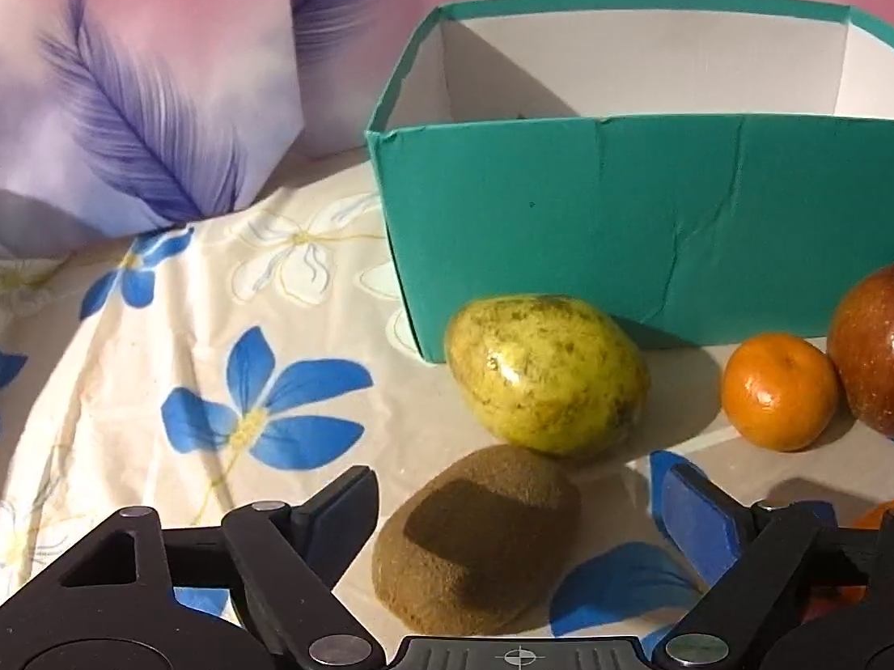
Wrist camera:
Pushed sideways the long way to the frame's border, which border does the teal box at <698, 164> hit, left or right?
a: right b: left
b: left
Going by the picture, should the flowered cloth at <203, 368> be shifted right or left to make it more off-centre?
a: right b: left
b: left
